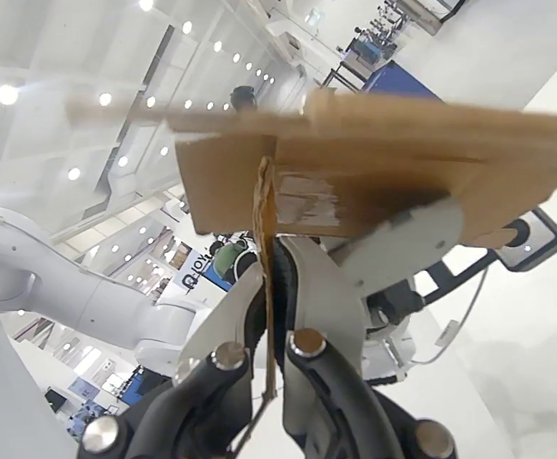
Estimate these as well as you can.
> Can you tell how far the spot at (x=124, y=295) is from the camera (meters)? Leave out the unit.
0.485
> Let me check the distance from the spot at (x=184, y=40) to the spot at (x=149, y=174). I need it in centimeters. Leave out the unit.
235.4
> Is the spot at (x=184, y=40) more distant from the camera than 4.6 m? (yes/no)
yes
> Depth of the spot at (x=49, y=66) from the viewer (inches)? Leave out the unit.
160.9
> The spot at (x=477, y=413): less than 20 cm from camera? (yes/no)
no
